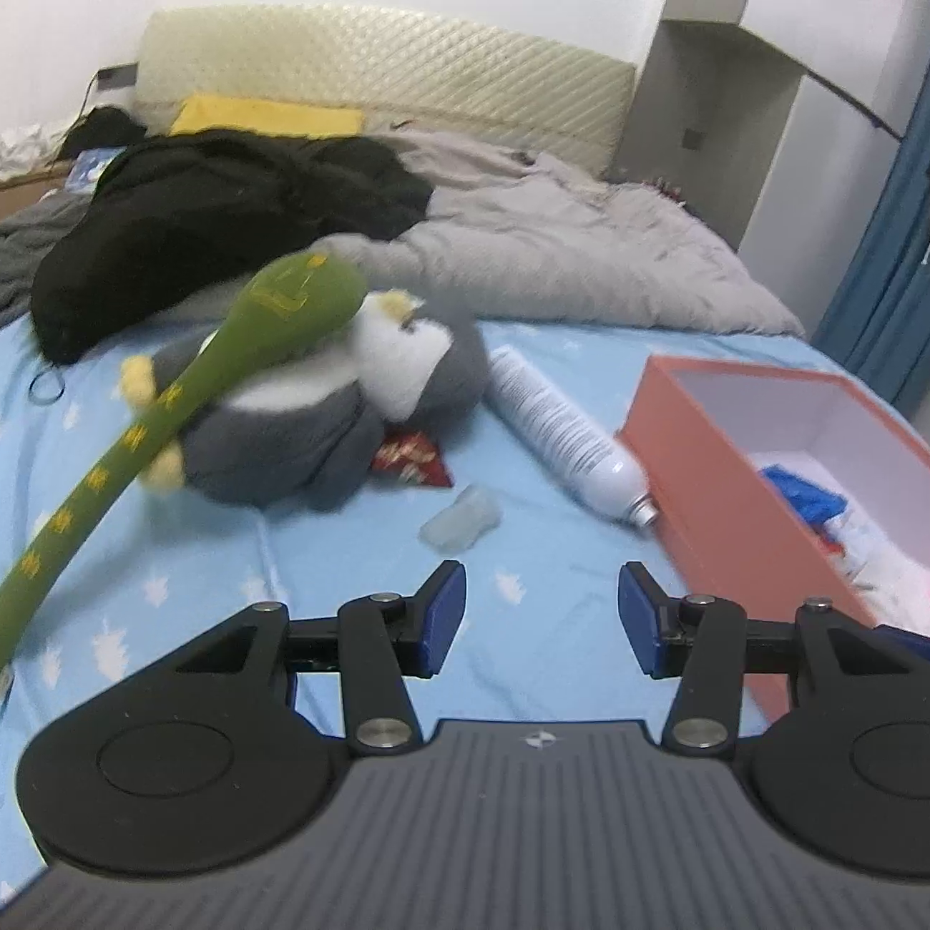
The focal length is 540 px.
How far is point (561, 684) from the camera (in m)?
0.315
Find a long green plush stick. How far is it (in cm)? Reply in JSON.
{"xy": [150, 422], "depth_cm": 27.3}
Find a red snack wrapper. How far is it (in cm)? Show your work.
Pixel: (412, 462)
Opposite edges: (377, 452), (444, 463)
Apparent span = √((444 - 377)² + (463 - 452)²) = 68 px
Real span ≈ 5.6 cm
Depth = focal length × real span / apparent span = 540 × 5.6 / 68 = 44.5 cm
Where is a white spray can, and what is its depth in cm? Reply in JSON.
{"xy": [566, 437], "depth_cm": 46.2}
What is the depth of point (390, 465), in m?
0.403
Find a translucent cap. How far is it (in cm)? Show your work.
Pixel: (461, 516)
Opposite edges: (448, 506), (478, 540)
Apparent span = √((478 - 448)² + (540 - 506)²) = 45 px
Real span ≈ 3.6 cm
Depth = focal length × real span / apparent span = 540 × 3.6 / 45 = 43.2 cm
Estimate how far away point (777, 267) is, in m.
2.004
